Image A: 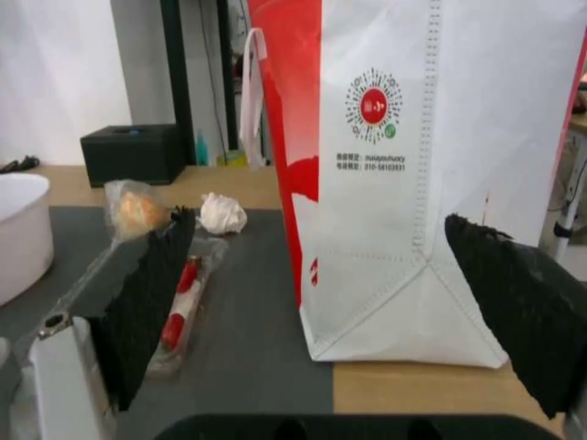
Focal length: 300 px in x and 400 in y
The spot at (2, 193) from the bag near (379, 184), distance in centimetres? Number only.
63.4

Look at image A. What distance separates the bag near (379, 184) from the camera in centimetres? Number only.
26.6

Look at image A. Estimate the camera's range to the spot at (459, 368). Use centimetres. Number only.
32.2

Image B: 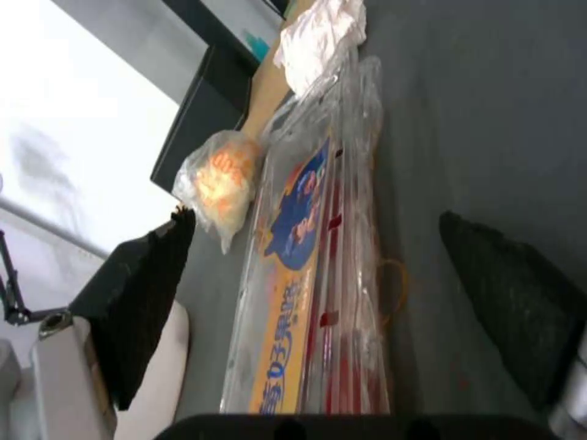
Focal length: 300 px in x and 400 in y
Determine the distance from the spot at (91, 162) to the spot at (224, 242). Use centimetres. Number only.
61.2

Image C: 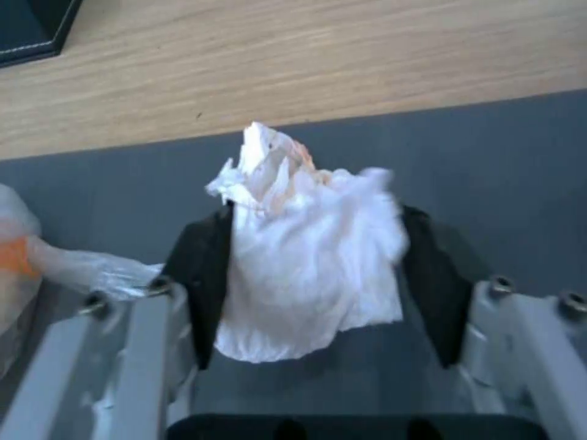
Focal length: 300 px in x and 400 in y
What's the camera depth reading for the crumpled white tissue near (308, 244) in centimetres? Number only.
10.9

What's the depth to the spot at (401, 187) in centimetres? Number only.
16.2

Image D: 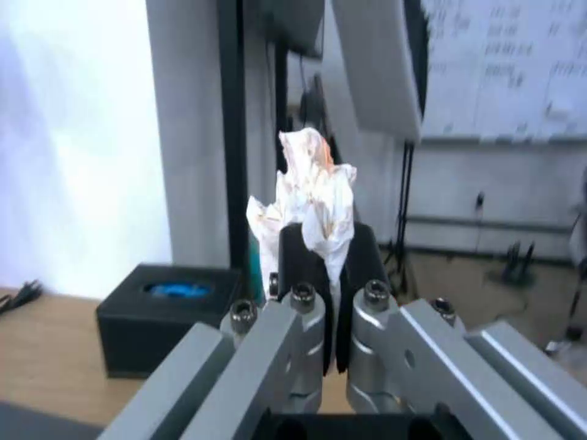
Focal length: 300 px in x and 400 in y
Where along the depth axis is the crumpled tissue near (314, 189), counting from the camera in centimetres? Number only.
12.3

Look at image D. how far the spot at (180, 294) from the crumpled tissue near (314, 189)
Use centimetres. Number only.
42.1

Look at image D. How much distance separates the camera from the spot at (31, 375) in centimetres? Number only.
46.7

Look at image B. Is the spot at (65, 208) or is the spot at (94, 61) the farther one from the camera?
spot at (65, 208)

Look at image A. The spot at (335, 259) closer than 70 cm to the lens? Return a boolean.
true

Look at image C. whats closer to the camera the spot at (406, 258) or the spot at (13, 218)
spot at (406, 258)

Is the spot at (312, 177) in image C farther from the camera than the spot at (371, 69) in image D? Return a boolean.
false

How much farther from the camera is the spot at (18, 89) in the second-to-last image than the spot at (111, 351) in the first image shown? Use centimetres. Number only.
16.0

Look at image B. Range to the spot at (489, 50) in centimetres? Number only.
15.2

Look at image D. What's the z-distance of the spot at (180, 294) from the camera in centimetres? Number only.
48.2

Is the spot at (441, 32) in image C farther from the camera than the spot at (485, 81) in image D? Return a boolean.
false

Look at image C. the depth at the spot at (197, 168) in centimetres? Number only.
17.7

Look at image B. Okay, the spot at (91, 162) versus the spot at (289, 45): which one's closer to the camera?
spot at (289, 45)

